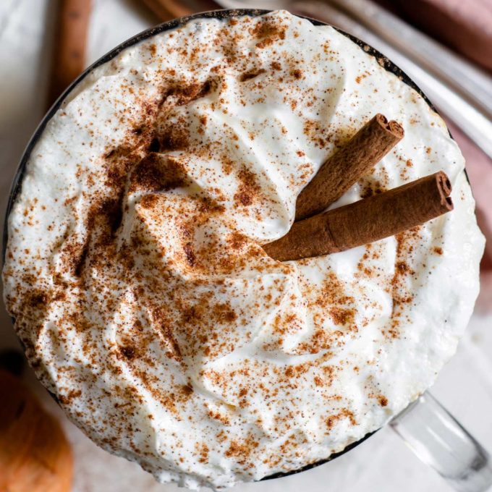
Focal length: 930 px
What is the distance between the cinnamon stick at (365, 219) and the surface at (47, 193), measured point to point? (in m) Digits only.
0.066
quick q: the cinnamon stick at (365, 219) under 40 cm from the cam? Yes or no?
yes
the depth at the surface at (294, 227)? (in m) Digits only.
0.201
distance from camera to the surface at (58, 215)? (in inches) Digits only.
7.6
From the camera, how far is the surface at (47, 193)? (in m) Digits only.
0.194
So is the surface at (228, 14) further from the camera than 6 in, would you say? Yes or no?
yes
